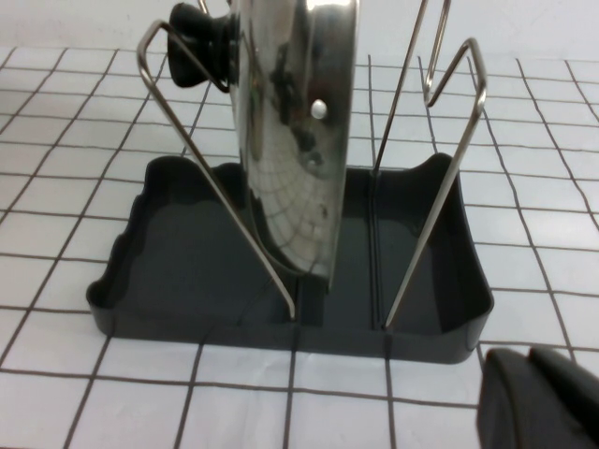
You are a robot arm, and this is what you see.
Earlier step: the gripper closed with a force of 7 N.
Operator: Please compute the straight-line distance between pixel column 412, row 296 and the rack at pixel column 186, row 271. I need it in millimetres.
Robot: 157 mm
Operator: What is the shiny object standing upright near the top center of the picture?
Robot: It looks like a metal pot lid with a black knob.
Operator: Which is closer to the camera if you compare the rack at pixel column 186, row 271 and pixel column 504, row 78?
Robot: the rack at pixel column 186, row 271
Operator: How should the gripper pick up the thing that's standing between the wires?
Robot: Grasp it by its black knob and lift it straight up so it clears the wires.
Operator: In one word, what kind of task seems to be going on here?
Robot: Placing
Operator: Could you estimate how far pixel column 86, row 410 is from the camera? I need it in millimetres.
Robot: 317 mm
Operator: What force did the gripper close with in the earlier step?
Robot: 7 N
